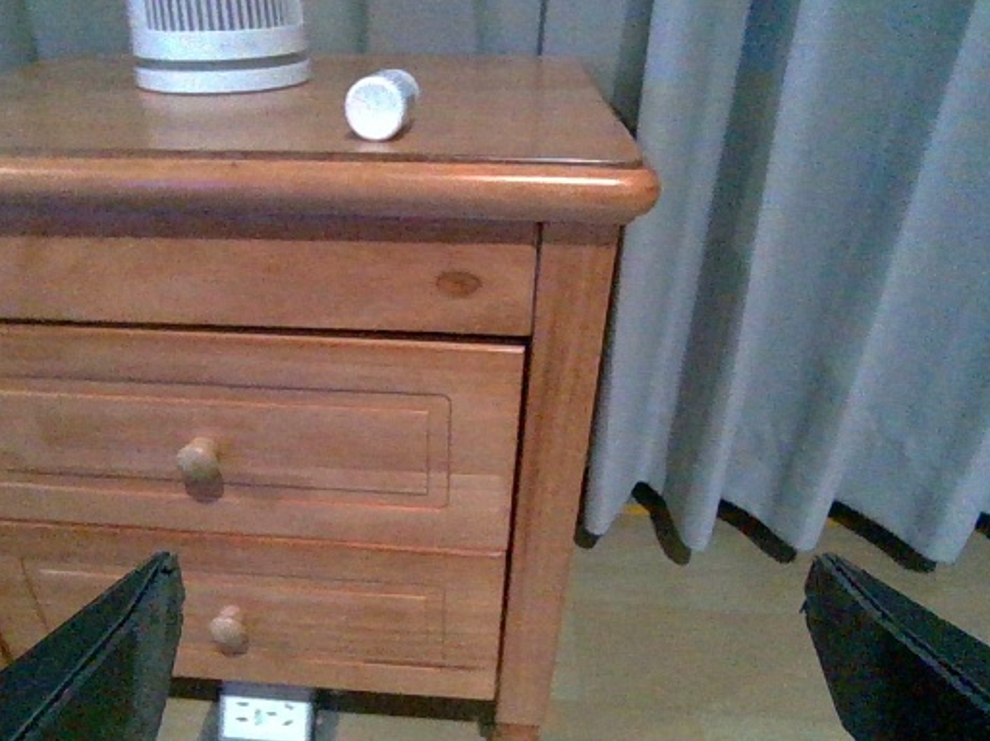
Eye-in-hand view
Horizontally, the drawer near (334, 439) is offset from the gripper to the left.
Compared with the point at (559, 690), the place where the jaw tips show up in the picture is higher.
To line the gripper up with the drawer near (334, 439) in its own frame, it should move 6.3 cm to the left and 17.1 cm down.
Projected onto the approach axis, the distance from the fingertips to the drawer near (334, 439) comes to 30.7 cm.
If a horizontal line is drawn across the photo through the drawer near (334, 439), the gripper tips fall below it.
